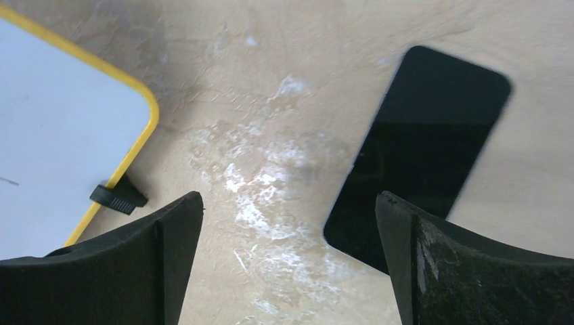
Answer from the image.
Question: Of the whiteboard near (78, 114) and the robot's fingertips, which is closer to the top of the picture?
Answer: the whiteboard near (78, 114)

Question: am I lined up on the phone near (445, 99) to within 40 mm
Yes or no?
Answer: no

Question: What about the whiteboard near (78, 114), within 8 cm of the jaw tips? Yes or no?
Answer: no

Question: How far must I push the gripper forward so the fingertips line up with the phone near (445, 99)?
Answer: around 7.0 cm

